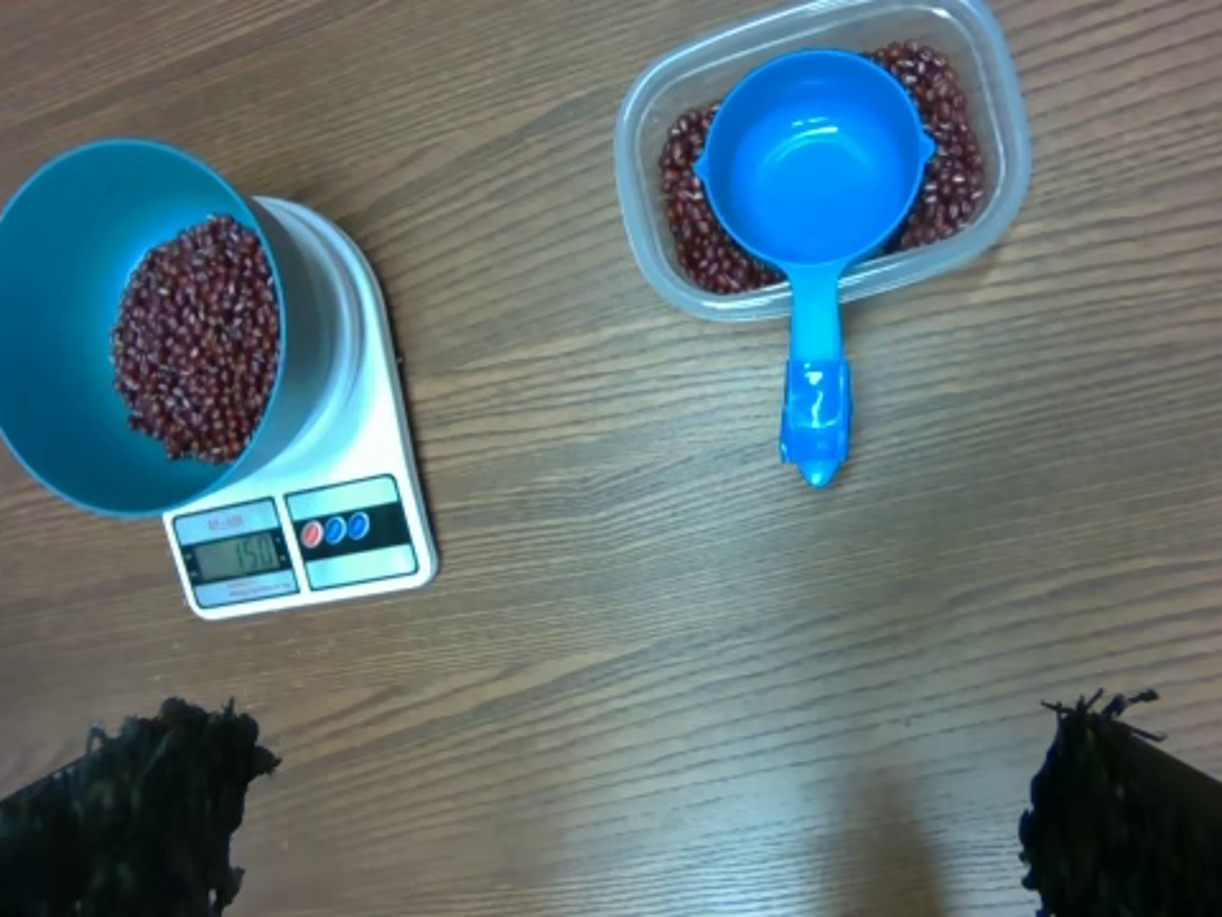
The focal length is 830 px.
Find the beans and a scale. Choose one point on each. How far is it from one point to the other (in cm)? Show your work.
Beans: pixel (199, 337), depth ≈ 40.6 cm
Scale: pixel (337, 520), depth ≈ 44.0 cm
Gap in the image plane ≈ 10.9 cm
Depth gap = 44.0 − 40.6 = 3.4 cm
Total distance = √(gap in the image plane² + depth gap²) = √(10.9² + 3.4²) = 11.4 cm
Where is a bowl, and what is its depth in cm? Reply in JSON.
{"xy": [44, 304], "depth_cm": 40.6}
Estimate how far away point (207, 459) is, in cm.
42.2
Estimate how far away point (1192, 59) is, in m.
0.36
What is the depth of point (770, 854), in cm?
41.8
